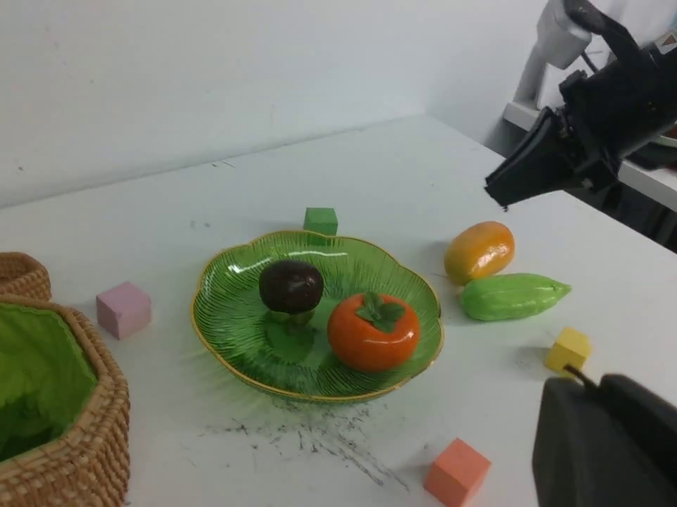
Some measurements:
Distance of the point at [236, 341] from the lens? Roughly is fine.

62 centimeters

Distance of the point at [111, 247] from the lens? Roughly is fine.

72 centimeters

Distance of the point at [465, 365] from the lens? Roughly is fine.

67 centimeters

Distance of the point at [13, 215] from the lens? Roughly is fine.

73 centimeters

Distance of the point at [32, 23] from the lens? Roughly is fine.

68 centimeters

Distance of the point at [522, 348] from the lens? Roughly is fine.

72 centimeters

